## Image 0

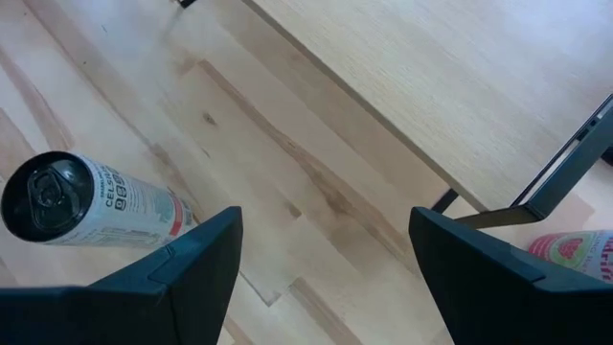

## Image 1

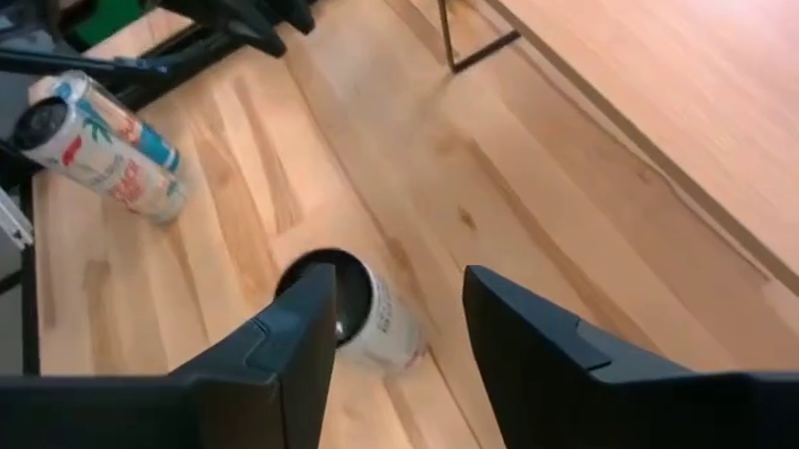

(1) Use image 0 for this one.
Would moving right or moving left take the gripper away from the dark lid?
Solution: right
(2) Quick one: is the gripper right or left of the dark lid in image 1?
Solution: right
